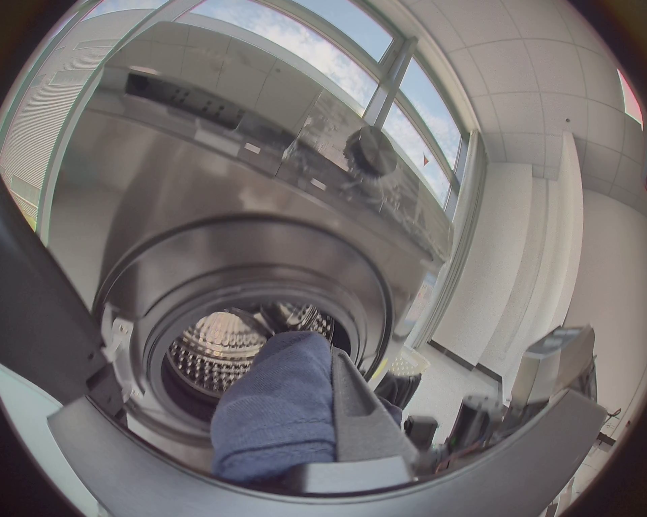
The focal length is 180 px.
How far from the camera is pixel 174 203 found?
0.350 feet

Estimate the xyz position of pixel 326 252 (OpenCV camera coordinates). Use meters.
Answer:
(0.004, -0.007, 0.193)

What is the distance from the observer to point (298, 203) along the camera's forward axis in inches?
6.06

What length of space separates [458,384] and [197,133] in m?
2.116

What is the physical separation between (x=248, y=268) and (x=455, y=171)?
8.406 ft

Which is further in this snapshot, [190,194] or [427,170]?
[427,170]

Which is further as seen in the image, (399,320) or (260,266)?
(399,320)

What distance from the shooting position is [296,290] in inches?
7.20

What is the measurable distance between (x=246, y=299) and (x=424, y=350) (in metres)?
2.283

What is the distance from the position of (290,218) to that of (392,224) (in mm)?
132

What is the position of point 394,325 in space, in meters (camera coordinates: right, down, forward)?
(0.133, 0.126, 0.300)

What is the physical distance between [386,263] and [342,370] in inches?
7.46

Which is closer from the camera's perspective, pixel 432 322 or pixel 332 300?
pixel 332 300

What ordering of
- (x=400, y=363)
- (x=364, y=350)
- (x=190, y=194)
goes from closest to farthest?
(x=190, y=194) < (x=364, y=350) < (x=400, y=363)

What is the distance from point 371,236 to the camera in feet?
0.677

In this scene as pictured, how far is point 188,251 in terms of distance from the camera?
126 mm

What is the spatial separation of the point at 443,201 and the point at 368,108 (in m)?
1.388

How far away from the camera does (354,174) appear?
0.539ft

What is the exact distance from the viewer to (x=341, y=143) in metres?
0.151

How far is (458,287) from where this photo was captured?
1868mm

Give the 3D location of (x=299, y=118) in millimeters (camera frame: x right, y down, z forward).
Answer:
(-21, -121, 125)

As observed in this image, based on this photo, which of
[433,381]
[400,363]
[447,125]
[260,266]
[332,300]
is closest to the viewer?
[260,266]

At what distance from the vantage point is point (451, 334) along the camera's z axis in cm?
175.8
